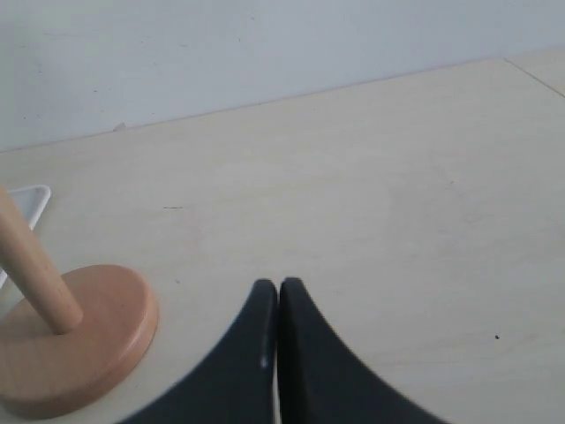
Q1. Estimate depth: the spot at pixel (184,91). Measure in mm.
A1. 650 mm

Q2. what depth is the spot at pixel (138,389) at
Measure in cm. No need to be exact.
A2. 30 cm

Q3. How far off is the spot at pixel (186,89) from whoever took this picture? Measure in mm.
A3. 649 mm

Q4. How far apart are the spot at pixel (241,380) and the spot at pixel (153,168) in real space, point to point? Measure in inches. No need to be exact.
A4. 20 in

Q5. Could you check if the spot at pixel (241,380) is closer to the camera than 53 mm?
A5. Nope

